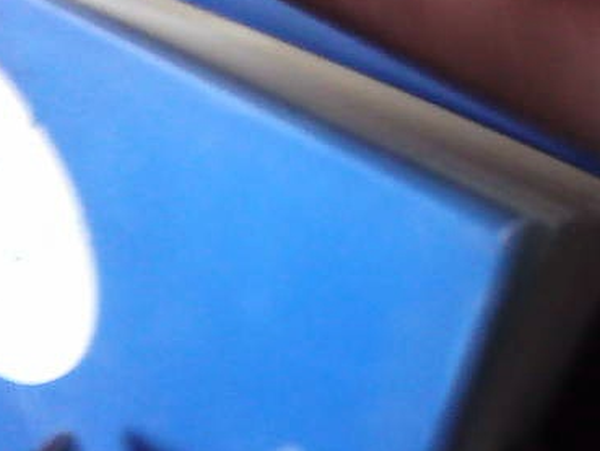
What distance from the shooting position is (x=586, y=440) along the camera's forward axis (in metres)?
0.11

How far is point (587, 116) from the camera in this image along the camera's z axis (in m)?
0.11

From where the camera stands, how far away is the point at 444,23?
13.9 cm

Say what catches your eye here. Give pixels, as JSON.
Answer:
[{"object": "cover", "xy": [228, 269]}]

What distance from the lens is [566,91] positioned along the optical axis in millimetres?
116

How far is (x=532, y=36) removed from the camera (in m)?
0.12

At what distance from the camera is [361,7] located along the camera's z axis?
15.9cm
